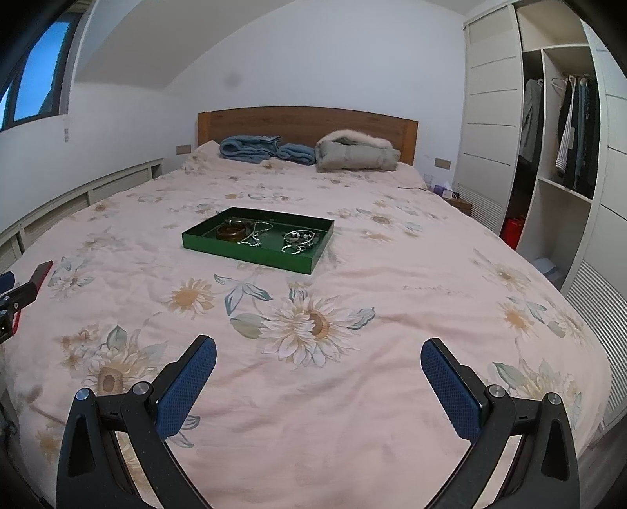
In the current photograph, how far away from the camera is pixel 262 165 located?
4.856 ft

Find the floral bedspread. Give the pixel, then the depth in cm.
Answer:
[352,305], 35.6 cm

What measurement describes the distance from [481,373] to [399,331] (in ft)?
0.44

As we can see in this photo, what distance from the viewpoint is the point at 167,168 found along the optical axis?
6.196 feet

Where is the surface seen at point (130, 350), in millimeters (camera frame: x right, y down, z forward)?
(-248, 109, 232)

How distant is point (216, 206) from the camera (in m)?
0.74

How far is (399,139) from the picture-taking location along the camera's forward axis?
171.5cm

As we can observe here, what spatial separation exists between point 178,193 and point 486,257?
119.6 centimetres

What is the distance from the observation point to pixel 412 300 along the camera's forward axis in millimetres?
371

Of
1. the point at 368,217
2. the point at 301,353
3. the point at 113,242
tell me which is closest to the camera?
the point at 301,353

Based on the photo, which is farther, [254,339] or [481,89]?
[481,89]

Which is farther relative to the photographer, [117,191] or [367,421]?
[117,191]

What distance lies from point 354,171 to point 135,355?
1484 millimetres

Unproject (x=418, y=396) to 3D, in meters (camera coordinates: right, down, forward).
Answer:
(0.111, 0.144, 0.226)

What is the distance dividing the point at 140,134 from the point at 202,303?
6.891 feet

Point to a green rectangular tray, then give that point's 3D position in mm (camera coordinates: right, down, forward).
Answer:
(250, 252), at (-127, -27, 440)

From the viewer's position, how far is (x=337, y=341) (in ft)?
0.96

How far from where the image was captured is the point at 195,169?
1.38 m

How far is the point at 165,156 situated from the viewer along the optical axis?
1823mm
